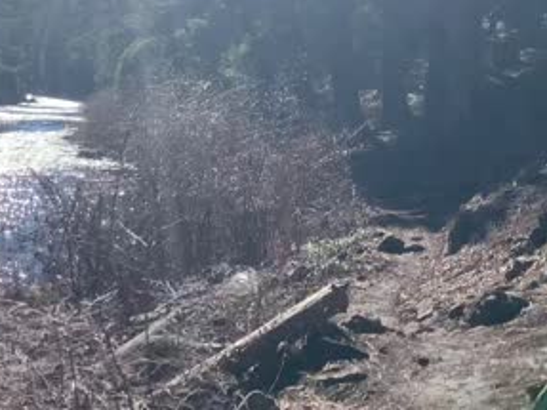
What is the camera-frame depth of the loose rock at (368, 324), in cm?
784.2
